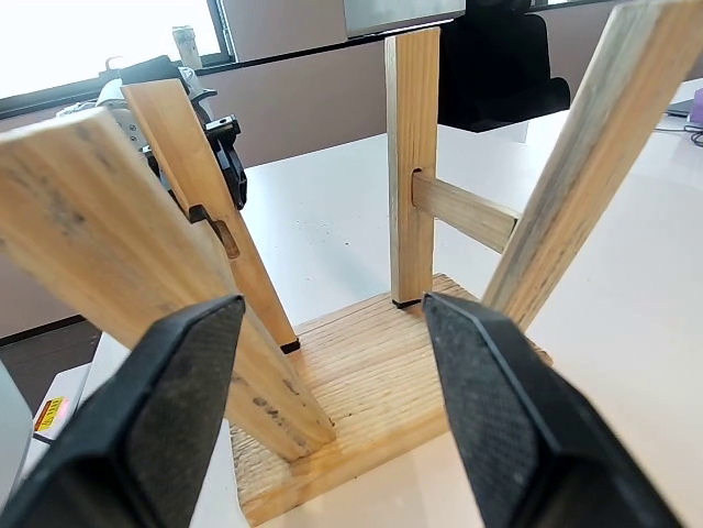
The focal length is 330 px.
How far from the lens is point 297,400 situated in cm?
17.3

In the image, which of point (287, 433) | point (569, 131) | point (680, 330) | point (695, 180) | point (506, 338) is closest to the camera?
point (506, 338)

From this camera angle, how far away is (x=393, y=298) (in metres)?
0.304

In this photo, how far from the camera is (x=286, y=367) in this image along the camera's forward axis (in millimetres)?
161

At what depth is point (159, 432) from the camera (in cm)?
5.9

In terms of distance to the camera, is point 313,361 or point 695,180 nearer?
point 313,361

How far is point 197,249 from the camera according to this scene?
103 mm

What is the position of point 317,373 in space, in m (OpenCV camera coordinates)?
(-0.022, 0.070, 0.258)

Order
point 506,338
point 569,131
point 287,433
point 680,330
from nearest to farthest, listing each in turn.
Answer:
1. point 506,338
2. point 569,131
3. point 287,433
4. point 680,330

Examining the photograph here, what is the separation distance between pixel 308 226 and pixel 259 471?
38.3 cm

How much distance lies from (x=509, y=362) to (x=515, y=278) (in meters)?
0.109

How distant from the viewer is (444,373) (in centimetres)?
8.9

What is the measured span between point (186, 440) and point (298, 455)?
0.151 meters

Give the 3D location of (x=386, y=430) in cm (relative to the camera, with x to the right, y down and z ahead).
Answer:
(2.5, 9.3, 21.0)

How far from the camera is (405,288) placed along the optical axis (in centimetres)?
28.8

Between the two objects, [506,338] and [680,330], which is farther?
[680,330]

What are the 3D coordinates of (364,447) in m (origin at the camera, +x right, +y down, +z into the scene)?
(0.011, 0.100, 0.204)

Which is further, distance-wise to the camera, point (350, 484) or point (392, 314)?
point (392, 314)

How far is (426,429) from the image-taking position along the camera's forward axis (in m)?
0.216

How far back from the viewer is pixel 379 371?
250mm

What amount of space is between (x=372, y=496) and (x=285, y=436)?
7.1 centimetres

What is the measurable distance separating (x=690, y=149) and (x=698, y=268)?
367 mm

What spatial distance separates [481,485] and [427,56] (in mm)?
217
